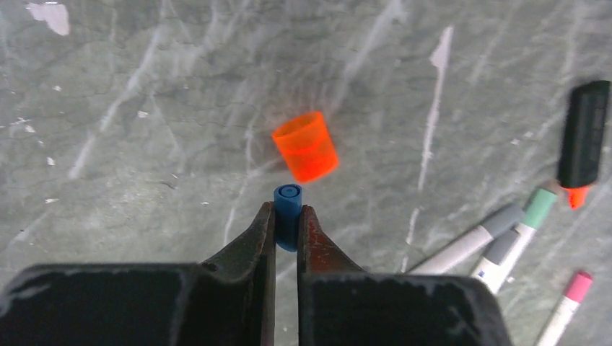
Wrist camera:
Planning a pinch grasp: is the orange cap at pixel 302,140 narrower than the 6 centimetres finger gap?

Yep.

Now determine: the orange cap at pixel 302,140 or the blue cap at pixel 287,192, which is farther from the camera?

The orange cap.

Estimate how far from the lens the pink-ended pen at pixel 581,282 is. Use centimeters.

30.4 centimetres.

